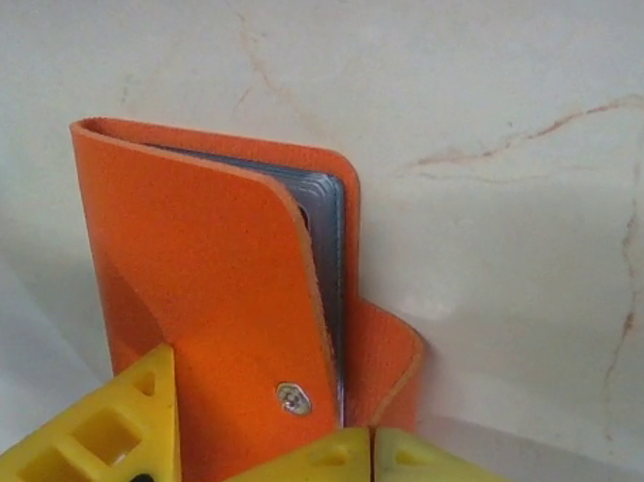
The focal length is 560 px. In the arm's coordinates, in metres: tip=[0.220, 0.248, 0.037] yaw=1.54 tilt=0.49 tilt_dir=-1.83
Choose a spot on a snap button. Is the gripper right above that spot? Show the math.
Snap button: at (291, 397)
Spot straight below the gripper: (413, 403)
Gap right in the image ~ -0.024 m
Gap up in the image ~ -0.002 m
Image right, in the arm's axes = (cos(yaw), sin(yaw)) = (cos(1.54), sin(1.54)) = (0.031, 1.000)
Image up, in the arm's axes = (-sin(yaw), cos(yaw)) = (-1.000, 0.031)
Move = gap right * image right + gap up * image up = -0.024 * (0.031, 1.000) + (-0.002) * (-1.000, 0.031) = (0.001, -0.024) m
New position = tip + move = (0.220, 0.248) + (0.001, -0.024) = (0.221, 0.224) m
Distance to move = sqrt(0.001**2 + (-0.024)**2) = 0.024 m
Lined up (within 0.02 m)? 0.024 >= 0.02, so no
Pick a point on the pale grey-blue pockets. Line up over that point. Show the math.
Pale grey-blue pockets: at (326, 231)
Spot straight below the gripper: (413, 403)
Gap right in the image ~ -0.020 m
Gap up in the image ~ 0.031 m
Image right, in the arm's axes = (cos(yaw), sin(yaw)) = (cos(1.54), sin(1.54)) = (0.031, 1.000)
Image up, in the arm's axes = (-sin(yaw), cos(yaw)) = (-1.000, 0.031)
Move = gap right * image right + gap up * image up = -0.020 * (0.031, 1.000) + 0.031 * (-1.000, 0.031) = (-0.032, -0.019) m
New position = tip + move = (0.220, 0.248) + (-0.032, -0.019) = (0.188, 0.229) m
Distance to move = sqrt((-0.032)**2 + (-0.019)**2) = 0.037 m
Already lined up (within 0.02 m)? 0.037 >= 0.02, so no
